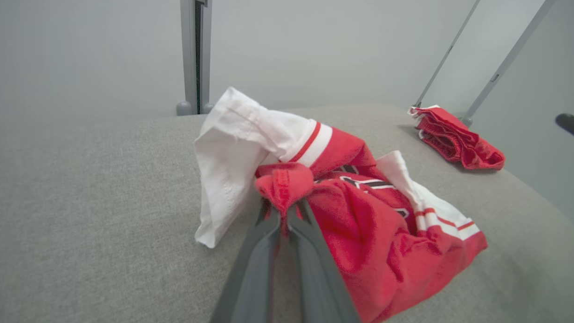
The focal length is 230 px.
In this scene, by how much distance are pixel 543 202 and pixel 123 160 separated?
0.645 metres

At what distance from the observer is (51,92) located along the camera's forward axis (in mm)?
475

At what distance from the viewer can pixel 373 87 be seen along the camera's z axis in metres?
0.942

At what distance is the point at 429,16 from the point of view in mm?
835

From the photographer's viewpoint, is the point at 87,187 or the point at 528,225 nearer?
the point at 87,187

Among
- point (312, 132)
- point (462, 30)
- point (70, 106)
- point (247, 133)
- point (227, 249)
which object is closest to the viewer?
point (247, 133)

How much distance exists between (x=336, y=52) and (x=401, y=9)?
272 millimetres

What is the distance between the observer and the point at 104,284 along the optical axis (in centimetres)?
14.5

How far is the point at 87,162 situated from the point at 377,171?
0.926ft

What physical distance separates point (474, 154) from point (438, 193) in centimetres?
11.3

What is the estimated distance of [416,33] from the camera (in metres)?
0.860

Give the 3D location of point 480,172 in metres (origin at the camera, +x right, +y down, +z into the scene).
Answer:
(0.352, 0.019, 0.401)

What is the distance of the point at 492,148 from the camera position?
1.325ft

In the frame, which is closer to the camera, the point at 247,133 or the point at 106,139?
the point at 247,133

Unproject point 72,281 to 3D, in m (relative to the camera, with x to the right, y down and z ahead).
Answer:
(-0.143, 0.080, 0.142)

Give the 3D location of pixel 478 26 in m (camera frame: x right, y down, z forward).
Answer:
(0.797, -0.563, 0.925)

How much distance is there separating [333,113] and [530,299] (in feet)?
1.286

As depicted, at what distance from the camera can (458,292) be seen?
7.94 inches

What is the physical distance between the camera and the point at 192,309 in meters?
0.146

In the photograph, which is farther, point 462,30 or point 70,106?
point 462,30

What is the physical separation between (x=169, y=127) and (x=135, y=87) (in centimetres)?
33.7

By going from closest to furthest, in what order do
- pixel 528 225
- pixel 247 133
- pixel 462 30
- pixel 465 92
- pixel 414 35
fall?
1. pixel 247 133
2. pixel 528 225
3. pixel 414 35
4. pixel 462 30
5. pixel 465 92

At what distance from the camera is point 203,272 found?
16.5cm
